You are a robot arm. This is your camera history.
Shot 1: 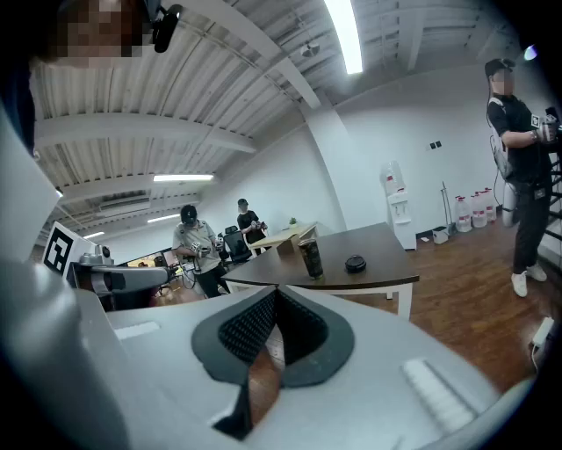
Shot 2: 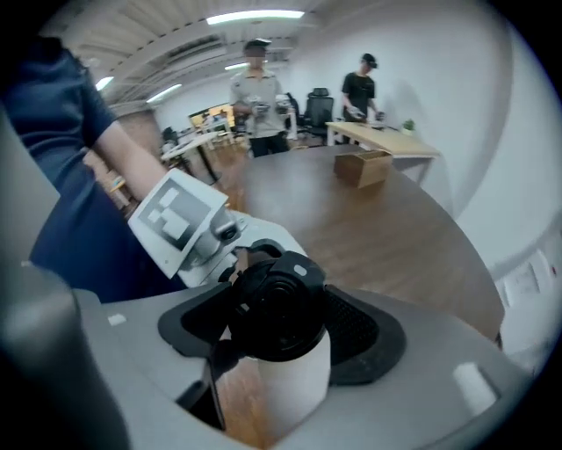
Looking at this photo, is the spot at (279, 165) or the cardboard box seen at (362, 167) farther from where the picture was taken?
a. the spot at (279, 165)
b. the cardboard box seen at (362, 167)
a.
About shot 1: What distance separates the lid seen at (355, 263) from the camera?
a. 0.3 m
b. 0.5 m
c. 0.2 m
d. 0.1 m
b.
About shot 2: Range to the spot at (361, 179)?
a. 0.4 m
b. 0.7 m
a.
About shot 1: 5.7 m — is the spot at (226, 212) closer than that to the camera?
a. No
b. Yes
b.
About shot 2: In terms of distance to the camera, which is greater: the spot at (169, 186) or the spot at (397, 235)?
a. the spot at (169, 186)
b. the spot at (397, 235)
b.
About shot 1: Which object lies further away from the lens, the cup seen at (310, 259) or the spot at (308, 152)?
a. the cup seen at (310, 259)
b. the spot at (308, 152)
b.
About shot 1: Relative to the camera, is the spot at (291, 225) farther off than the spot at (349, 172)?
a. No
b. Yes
b.
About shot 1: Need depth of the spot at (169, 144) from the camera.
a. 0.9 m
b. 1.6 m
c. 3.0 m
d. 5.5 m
b.
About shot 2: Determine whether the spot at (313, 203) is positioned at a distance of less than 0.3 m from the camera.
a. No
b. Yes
a.
